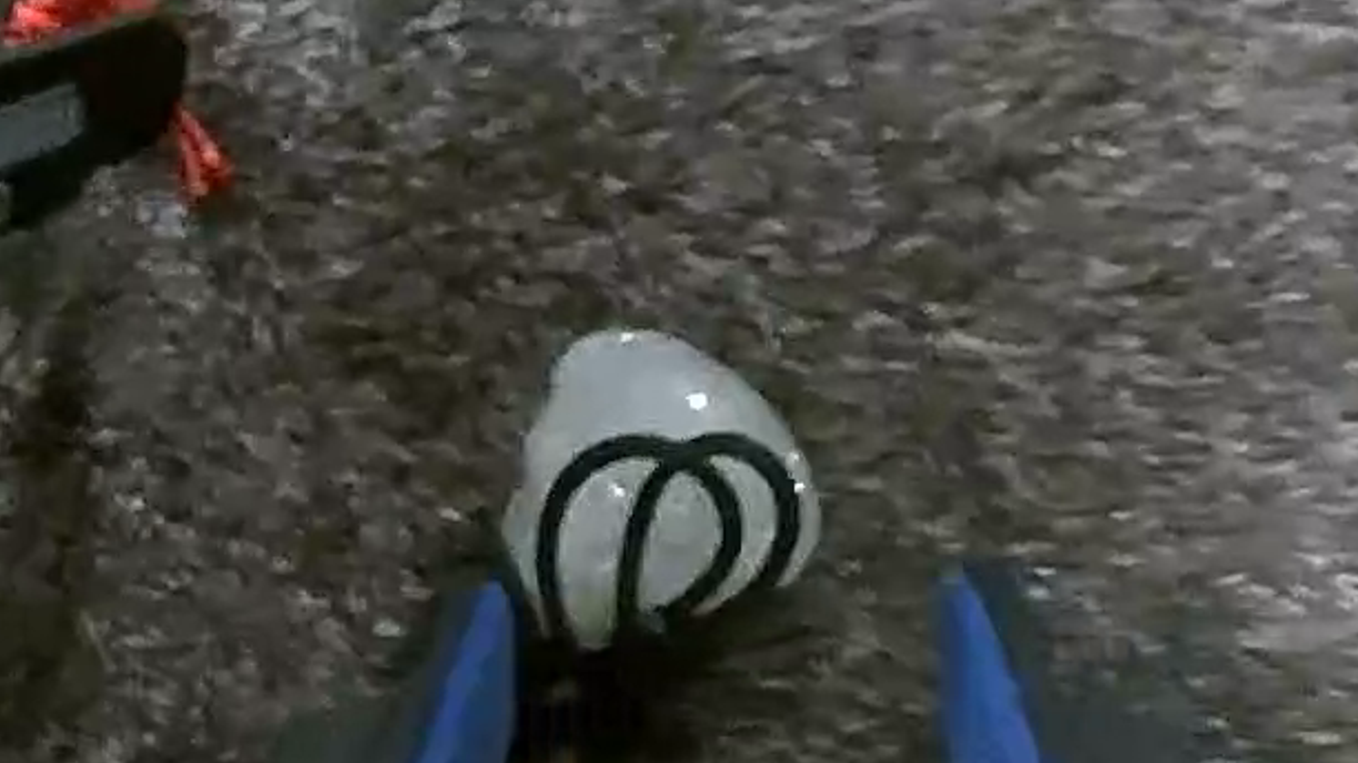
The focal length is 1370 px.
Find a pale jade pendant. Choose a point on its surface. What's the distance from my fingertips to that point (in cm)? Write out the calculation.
Where the fingertips would meet: at (730, 621), depth ≈ 12.9 cm
Pale jade pendant: at (662, 484), depth ≈ 12.9 cm
Ahead = object depth − fingertip depth = 12.9 − 12.9 = 0.0 cm
Right of the fingertips ≈ -0.7 cm
Down from the fingertips ≈ -1.4 cm
Total distance = √(ahead² + right² + down²) = √(0.0² + (-0.7)² + (-1.4)²) = 1.6 cm
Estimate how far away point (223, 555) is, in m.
0.154
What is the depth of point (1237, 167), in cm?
14.1
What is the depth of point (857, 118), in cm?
15.0
